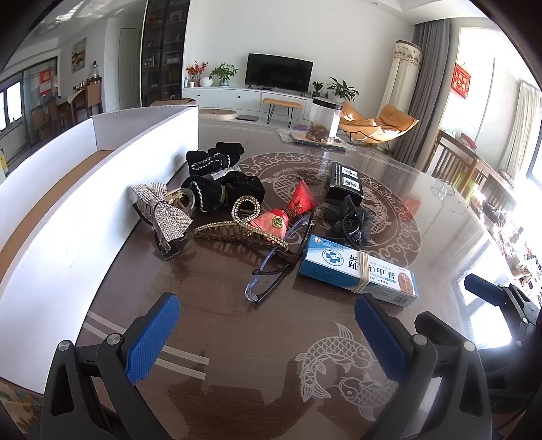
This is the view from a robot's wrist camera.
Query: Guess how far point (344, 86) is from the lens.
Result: 216.3 centimetres or so.
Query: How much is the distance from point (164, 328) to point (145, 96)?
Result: Around 386.7 centimetres, point to point.
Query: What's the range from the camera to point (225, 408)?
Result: Roughly 11.6 centimetres from the viewpoint.
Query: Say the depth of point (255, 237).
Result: I'd say 22.4 centimetres.
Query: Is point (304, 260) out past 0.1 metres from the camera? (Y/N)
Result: Y.
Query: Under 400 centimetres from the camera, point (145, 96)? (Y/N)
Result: Y.
